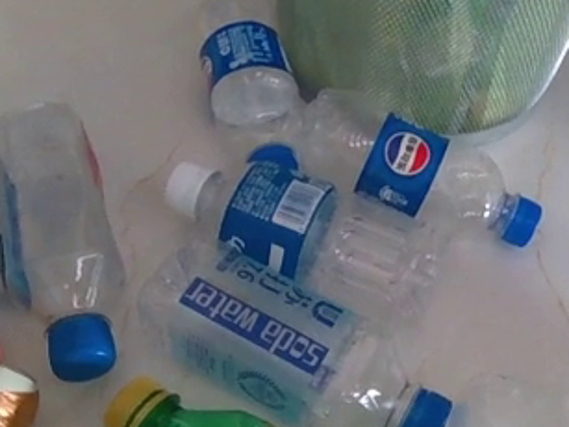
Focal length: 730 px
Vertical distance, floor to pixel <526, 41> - 9.7 cm
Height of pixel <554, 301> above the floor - 0.0 cm
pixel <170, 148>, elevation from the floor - 0.0 cm
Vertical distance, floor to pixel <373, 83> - 5.6 cm
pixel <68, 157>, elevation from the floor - 4.9 cm
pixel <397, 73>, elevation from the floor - 6.9 cm
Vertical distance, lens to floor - 36.6 cm
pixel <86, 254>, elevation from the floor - 4.4 cm
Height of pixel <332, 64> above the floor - 5.4 cm
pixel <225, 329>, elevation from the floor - 5.4 cm
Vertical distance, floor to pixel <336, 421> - 3.2 cm
